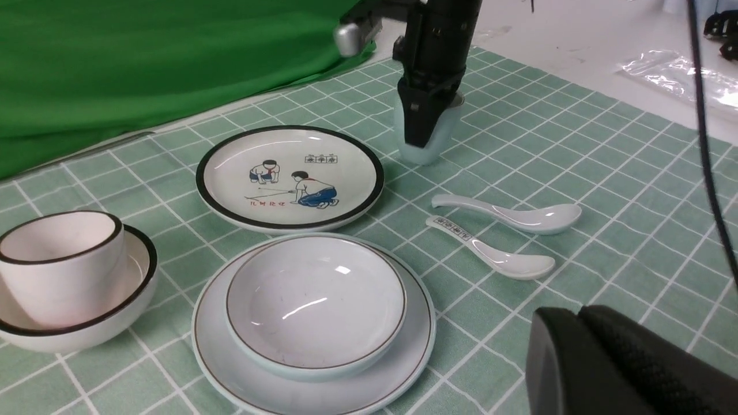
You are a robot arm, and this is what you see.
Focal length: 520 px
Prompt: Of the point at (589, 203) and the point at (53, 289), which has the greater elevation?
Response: the point at (53, 289)

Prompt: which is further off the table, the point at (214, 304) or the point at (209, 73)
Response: the point at (209, 73)

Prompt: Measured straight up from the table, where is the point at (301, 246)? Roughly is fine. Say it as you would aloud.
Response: five centimetres

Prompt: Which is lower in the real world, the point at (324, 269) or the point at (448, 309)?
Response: the point at (448, 309)

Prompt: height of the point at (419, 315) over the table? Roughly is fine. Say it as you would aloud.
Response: two centimetres

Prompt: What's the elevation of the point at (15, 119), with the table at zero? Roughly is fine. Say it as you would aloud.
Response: five centimetres

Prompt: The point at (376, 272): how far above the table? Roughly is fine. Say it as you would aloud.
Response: four centimetres

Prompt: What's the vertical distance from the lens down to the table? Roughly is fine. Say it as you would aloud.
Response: thirty-two centimetres

